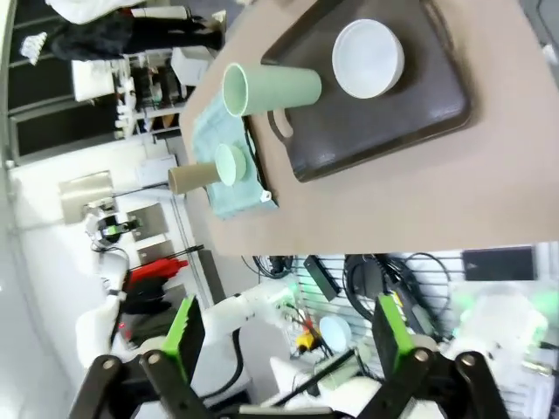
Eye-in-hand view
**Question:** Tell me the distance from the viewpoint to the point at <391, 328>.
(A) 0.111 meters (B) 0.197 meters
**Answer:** A

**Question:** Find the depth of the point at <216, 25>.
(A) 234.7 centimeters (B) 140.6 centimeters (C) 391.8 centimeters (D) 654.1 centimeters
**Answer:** A

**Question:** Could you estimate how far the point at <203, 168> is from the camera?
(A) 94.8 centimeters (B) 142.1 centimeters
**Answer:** A

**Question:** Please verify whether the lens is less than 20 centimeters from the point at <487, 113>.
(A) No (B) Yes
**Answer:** A

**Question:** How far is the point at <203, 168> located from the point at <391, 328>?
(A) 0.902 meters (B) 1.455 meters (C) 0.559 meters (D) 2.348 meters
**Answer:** A

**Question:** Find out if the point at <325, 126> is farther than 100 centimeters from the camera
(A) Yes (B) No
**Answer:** B

